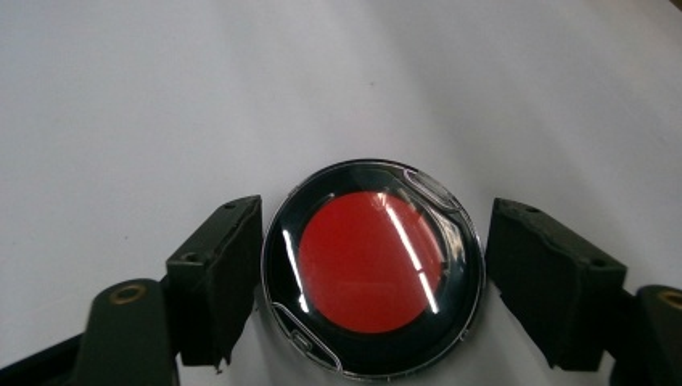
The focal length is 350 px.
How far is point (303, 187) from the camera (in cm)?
10.7
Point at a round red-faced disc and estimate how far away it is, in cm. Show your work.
Position in the image: (370, 258)
Opposite edges: (370, 192), (370, 332)
Size in pixels = 332 - 192 = 140 px
Actual size ~ 4.0 cm
Distance = focal length * actual size / size in pixels = 350 * 4.0 / 140 = 10.0 cm
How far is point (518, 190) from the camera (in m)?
0.11
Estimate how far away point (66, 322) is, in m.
0.10
